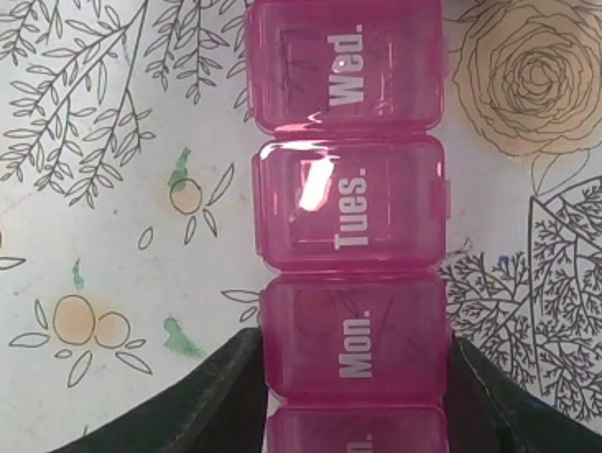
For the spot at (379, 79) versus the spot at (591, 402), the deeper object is the spot at (591, 402).
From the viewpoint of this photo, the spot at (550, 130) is 149 millimeters away.
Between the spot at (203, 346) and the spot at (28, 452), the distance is 55 millimeters.
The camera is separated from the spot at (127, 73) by 159 millimeters.
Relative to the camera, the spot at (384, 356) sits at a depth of 134 millimeters.
